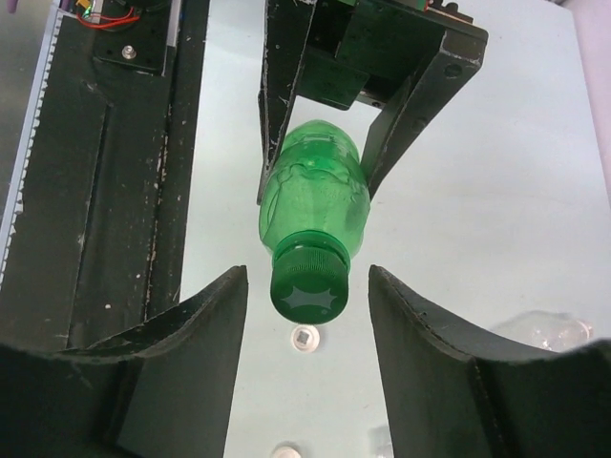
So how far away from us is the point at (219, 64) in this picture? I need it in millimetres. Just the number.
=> 455
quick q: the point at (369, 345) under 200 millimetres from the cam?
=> No.
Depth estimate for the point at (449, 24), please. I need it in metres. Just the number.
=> 0.163
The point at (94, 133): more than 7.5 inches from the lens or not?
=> Yes.
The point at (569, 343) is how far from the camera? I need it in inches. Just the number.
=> 20.4
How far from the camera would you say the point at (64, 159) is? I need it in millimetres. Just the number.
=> 366
